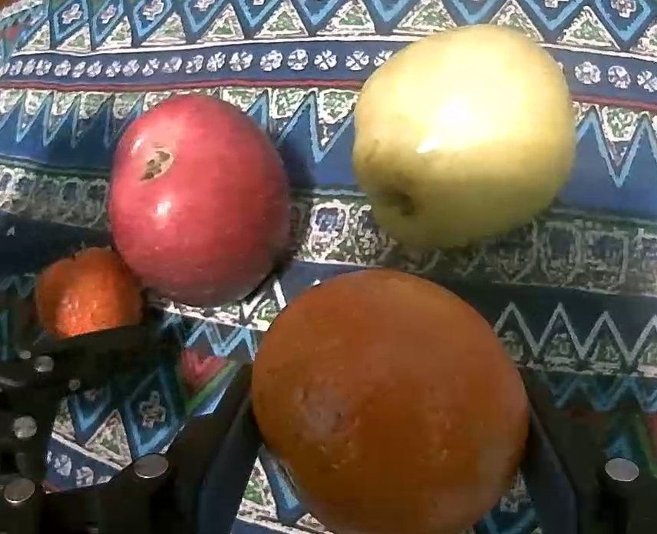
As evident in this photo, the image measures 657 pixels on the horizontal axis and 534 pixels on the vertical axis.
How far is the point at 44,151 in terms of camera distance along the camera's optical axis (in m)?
0.232

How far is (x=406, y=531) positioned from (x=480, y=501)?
0.015 meters

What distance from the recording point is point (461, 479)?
0.246 feet

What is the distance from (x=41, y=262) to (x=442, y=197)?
0.595 feet

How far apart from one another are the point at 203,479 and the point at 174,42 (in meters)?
0.230

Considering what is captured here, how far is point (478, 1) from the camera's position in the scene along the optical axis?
0.182 metres

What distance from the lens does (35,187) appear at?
0.743 ft

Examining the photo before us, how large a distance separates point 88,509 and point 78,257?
122 mm

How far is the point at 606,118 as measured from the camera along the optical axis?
0.160m

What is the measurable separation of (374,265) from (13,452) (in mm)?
138

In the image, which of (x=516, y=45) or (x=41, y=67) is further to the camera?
(x=41, y=67)

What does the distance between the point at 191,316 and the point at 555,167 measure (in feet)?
0.487

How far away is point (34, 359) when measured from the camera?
0.128 metres

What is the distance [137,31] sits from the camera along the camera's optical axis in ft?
0.780

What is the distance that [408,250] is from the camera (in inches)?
6.86

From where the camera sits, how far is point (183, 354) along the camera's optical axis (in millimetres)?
188

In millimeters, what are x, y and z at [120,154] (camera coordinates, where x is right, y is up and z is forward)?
(-75, 39, 154)

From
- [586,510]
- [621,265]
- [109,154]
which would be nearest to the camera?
[586,510]

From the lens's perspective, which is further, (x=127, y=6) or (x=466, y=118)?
(x=127, y=6)

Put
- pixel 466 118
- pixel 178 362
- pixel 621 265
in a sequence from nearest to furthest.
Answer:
pixel 466 118 → pixel 621 265 → pixel 178 362

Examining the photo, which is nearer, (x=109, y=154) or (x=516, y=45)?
(x=516, y=45)

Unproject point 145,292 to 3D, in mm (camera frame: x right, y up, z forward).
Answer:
(-82, -11, 200)

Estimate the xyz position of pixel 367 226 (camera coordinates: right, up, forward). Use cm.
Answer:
(1.5, 1.6, 18.1)
